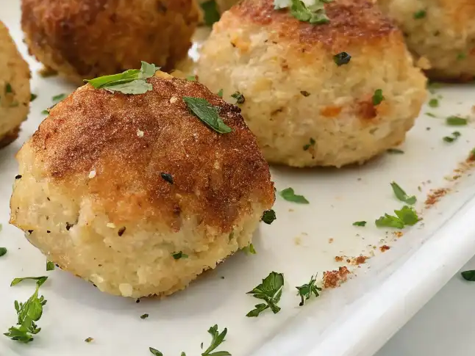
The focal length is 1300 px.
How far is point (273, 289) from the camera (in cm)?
25.2
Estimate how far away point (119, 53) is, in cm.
31.7
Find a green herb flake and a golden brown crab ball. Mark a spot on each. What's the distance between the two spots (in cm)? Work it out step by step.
Green herb flake: pixel (127, 81), depth ≈ 27.0 cm
Golden brown crab ball: pixel (141, 186), depth ≈ 24.8 cm
Gap across the image ≈ 2.0 cm
Depth gap = 27.0 - 24.8 = 2.2 cm
Straight-line distance = sqrt(gap across the image^2 + depth gap^2) = sqrt(2.0^2 + 2.2^2) = 3.0 cm
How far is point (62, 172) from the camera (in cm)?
25.3
